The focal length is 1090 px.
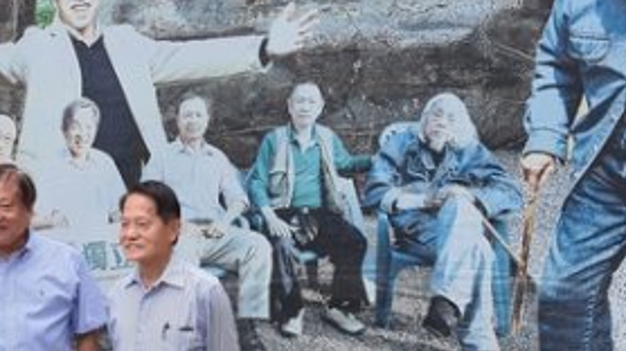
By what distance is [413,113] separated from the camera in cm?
420

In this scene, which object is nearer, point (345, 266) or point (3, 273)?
point (3, 273)

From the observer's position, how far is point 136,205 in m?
3.05

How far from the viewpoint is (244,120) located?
4549 mm

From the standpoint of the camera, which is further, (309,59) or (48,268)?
(309,59)

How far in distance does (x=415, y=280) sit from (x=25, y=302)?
1527 millimetres

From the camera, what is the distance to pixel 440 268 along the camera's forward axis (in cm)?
409

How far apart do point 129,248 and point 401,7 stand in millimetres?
1666

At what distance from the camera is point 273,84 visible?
176 inches

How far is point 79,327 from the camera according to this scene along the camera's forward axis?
3371 mm

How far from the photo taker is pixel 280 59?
4436 mm

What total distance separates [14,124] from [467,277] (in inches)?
88.3

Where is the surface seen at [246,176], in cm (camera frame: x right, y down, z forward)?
(-28, 0, 453)

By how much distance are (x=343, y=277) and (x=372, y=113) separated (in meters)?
0.65

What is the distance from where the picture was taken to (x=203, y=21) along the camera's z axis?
181 inches

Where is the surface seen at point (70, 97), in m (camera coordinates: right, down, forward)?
(-1.09, -0.35, 4.88)

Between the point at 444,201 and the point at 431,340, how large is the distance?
0.53 meters

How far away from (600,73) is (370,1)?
0.95 metres

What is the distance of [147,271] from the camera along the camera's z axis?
3.12 meters

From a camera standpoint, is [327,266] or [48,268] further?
[327,266]

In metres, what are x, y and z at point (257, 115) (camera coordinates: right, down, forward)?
(-0.23, -0.25, 4.52)
